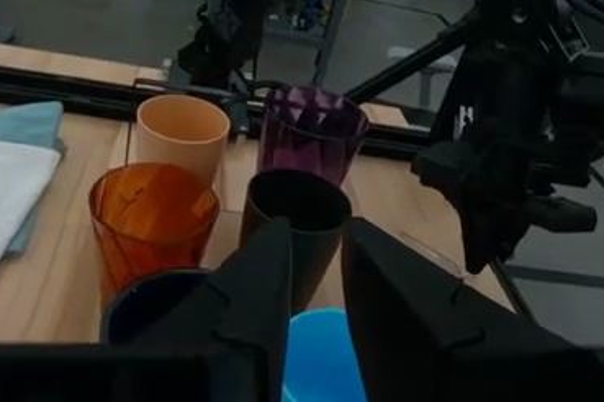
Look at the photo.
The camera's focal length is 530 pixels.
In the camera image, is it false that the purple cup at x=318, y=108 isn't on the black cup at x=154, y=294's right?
yes
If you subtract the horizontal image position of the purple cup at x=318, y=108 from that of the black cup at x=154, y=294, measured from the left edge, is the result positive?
no
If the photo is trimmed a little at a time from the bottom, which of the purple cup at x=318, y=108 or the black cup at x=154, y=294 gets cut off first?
the black cup
